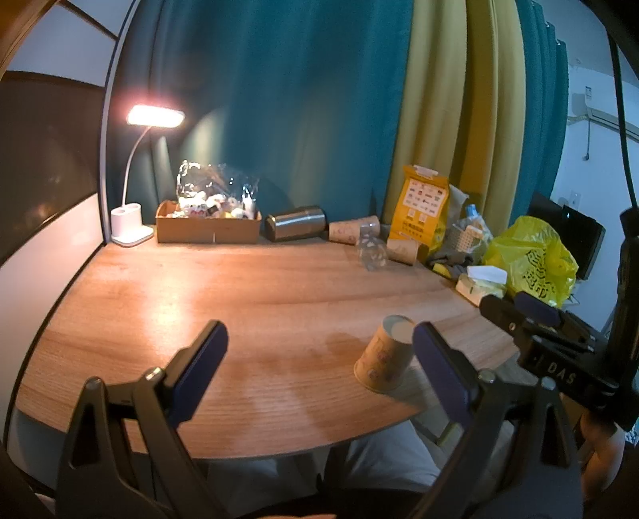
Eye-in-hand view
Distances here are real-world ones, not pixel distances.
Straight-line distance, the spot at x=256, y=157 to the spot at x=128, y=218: 367 mm.
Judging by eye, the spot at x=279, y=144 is 603 mm from the camera.
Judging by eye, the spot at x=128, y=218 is 449 mm from the camera.
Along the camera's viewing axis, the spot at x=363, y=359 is 283 mm out.
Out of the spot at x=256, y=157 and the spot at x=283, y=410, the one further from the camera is the spot at x=256, y=157.
